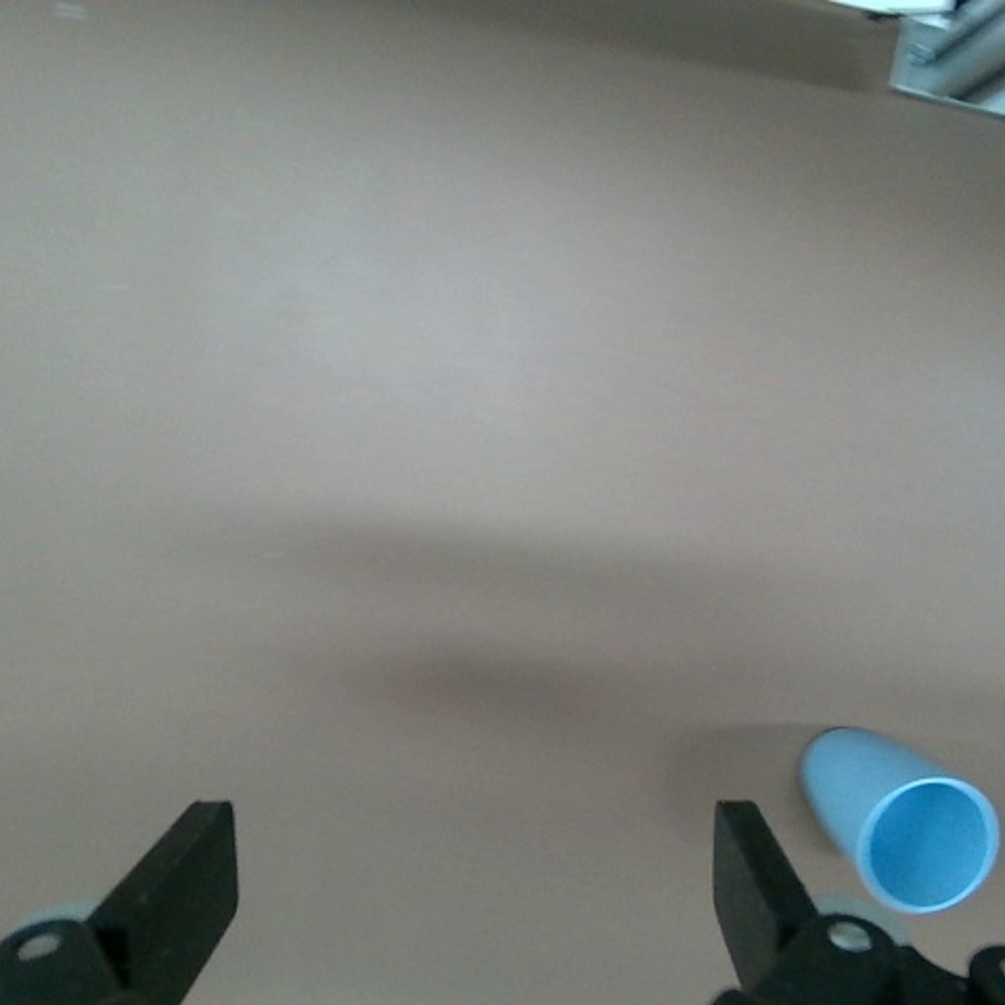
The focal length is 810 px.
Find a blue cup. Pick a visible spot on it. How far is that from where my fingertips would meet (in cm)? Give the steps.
Where the fingertips would meet: at (476, 818), depth ≈ 16.4 cm
Blue cup: at (920, 832), depth ≈ 48.9 cm
Ahead = object depth - fingertip depth = 48.9 - 16.4 = 32.5 cm
Right of the fingertips ≈ 24.9 cm
Down from the fingertips ≈ 13.3 cm
Distance = √(ahead² + right² + down²) = √(32.5² + 24.9² + 13.3²) = 43.0 cm
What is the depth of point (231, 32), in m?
0.44
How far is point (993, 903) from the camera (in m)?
0.57
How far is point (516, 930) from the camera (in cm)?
53.8
